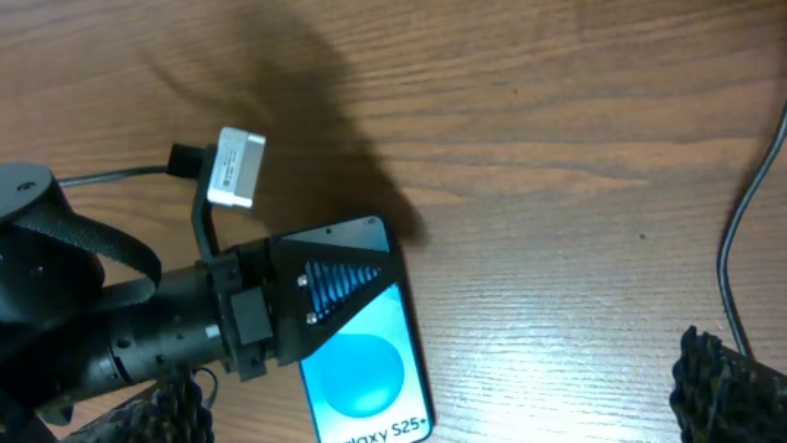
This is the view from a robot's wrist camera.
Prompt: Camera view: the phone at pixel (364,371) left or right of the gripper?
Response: left

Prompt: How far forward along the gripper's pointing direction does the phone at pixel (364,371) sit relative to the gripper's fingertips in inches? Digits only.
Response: 6.9

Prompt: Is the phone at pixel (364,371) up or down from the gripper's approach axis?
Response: down

